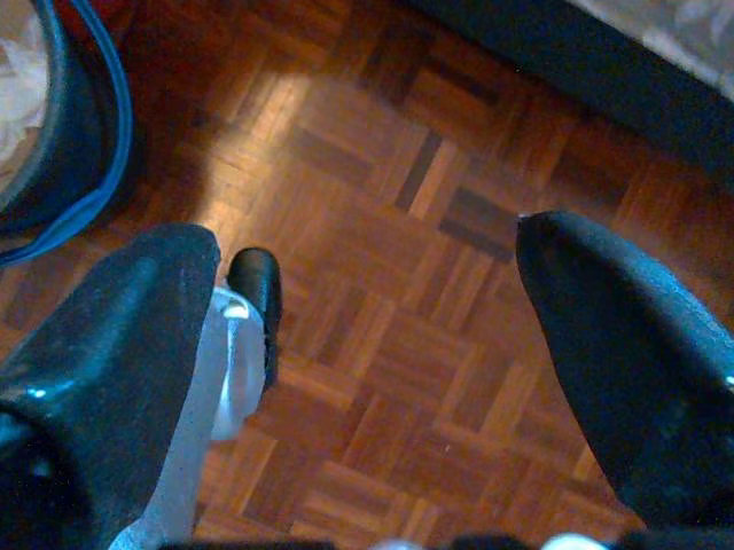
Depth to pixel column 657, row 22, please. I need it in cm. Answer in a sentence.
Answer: Pixel column 657, row 22 has a depth from the camera of 46 cm.
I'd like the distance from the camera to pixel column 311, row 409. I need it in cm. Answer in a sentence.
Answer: In this image, the depth of pixel column 311, row 409 is roughly 67 cm.
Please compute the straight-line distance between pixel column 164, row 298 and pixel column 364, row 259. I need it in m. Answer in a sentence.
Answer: distance from pixel column 164, row 298 to pixel column 364, row 259 is roughly 0.59 m
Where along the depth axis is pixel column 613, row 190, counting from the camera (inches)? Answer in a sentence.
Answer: Seen from the camera, pixel column 613, row 190 lies at a depth of 28 in.
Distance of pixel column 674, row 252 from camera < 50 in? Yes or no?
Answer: yes
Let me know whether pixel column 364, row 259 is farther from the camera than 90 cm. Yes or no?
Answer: no
